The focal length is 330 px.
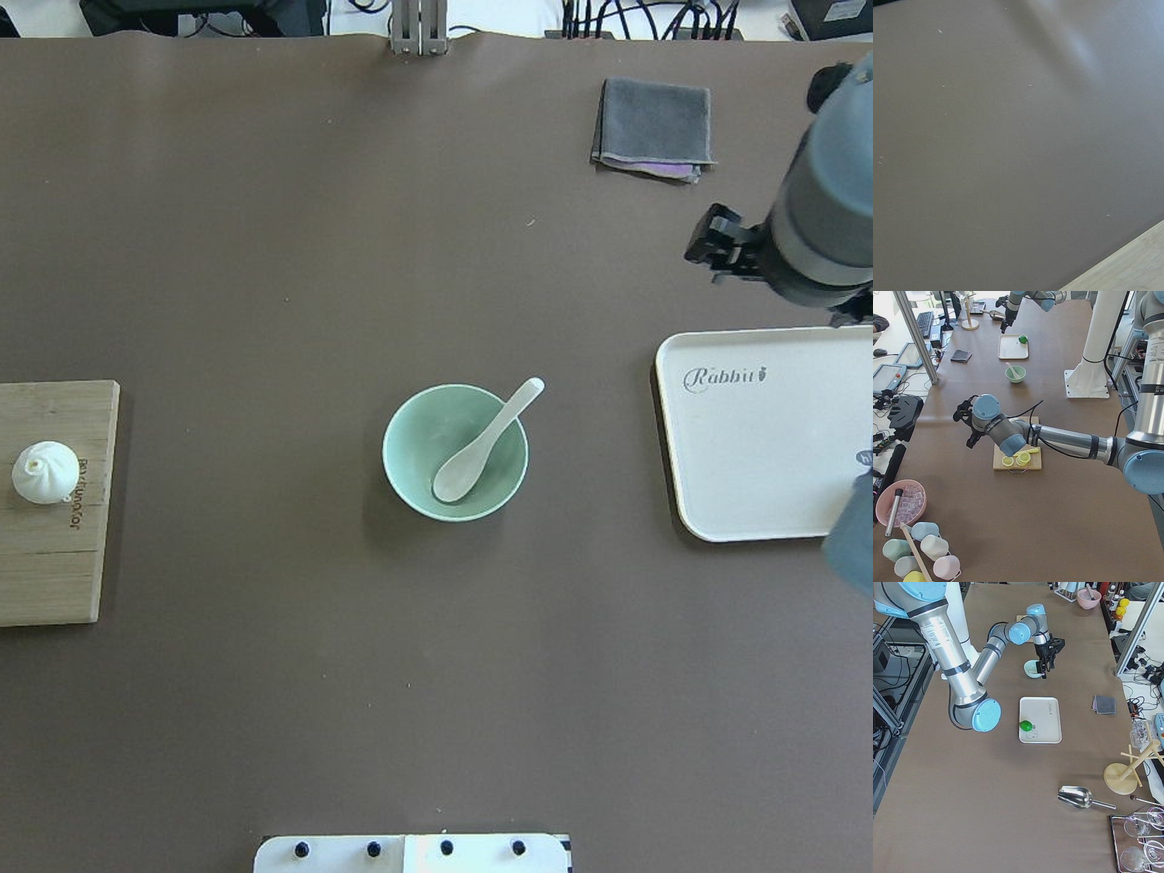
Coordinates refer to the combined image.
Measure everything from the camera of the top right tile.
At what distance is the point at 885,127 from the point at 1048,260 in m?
0.280

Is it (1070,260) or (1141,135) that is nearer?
(1070,260)

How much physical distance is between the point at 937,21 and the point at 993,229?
0.340m

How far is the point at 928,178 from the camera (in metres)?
0.424

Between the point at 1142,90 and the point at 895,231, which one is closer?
the point at 895,231

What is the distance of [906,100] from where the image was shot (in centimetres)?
46.4

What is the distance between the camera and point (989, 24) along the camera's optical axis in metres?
0.532

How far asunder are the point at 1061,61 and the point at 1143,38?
0.507 ft

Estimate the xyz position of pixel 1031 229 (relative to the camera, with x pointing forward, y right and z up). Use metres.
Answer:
(0.412, 0.016, -0.107)

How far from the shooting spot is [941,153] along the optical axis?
0.438 m

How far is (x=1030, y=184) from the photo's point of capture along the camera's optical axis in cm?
43.5

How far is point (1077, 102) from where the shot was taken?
49.1 cm

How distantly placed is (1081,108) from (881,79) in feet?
0.976

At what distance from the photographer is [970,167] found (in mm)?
435

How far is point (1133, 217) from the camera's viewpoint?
0.432 m

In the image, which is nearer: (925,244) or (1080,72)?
(925,244)

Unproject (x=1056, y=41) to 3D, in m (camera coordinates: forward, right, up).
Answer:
(0.531, 0.062, 0.169)
